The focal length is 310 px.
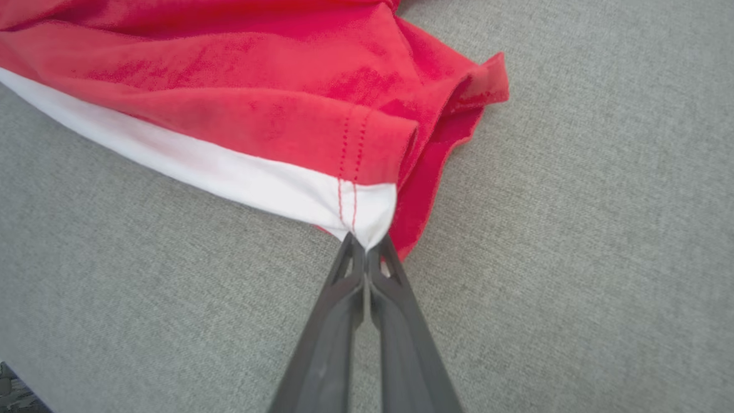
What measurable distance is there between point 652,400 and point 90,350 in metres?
0.220

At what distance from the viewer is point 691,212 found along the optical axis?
116 mm

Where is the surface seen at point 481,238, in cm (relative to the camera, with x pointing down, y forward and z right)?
(1.2, 11.9, 4.5)

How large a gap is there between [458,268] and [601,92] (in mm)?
108

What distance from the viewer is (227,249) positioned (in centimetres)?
12.8

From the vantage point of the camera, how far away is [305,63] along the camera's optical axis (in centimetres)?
13.3

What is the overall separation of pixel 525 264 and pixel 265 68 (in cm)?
13.5

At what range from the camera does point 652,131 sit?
12.8 centimetres

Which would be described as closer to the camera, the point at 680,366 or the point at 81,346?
the point at 680,366

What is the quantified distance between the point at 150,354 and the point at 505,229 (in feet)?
0.496

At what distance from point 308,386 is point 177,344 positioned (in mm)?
97

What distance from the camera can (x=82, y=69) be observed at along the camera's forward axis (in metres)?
0.136

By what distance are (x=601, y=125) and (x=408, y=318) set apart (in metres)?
0.128

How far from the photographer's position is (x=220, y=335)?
0.398ft

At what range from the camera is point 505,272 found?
0.115m

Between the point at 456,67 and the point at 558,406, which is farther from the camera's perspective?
the point at 456,67

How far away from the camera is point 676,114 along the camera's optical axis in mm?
131

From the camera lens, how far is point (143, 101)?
0.404ft

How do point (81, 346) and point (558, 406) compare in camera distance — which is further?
point (81, 346)

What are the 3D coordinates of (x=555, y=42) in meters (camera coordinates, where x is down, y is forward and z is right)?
(-0.082, 0.147, 0.094)

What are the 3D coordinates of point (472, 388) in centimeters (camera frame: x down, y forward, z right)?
(6.4, 10.7, 3.7)
